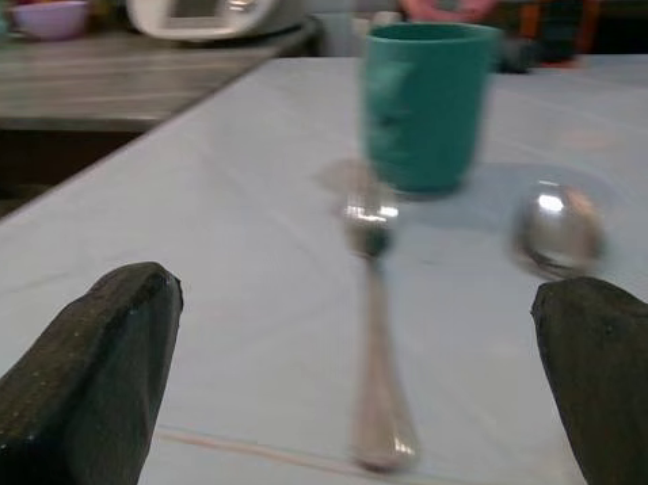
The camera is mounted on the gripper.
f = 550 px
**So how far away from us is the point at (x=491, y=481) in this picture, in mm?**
163 millimeters.

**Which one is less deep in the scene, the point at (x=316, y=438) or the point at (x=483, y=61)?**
The point at (x=316, y=438).

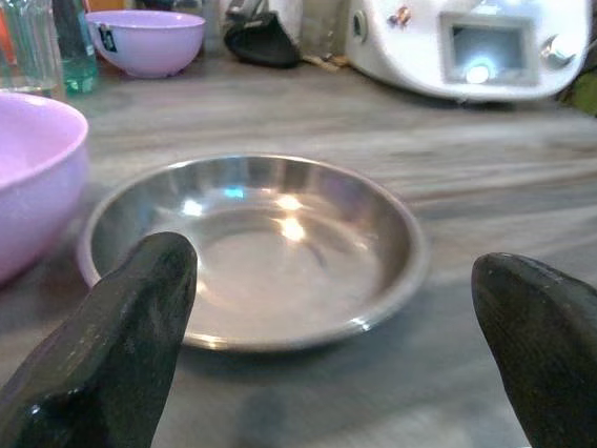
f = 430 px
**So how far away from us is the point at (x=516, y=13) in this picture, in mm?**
495 millimeters.

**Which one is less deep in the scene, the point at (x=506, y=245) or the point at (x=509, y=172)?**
The point at (x=506, y=245).

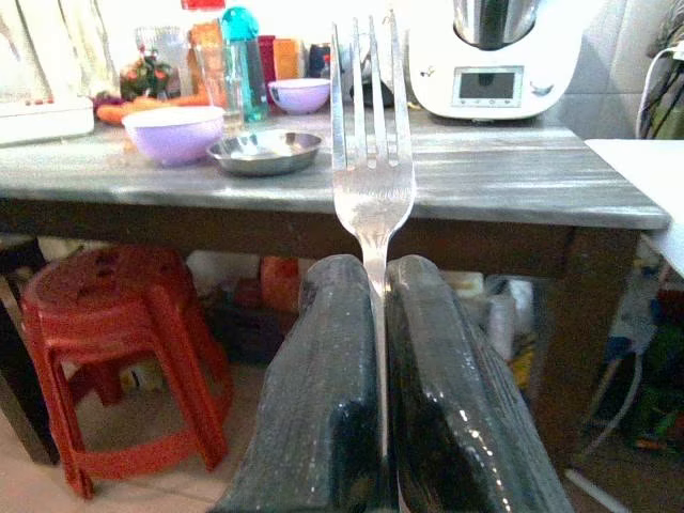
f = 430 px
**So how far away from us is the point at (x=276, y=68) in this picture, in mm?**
992 millimeters.

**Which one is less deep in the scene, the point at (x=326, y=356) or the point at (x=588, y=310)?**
The point at (x=326, y=356).

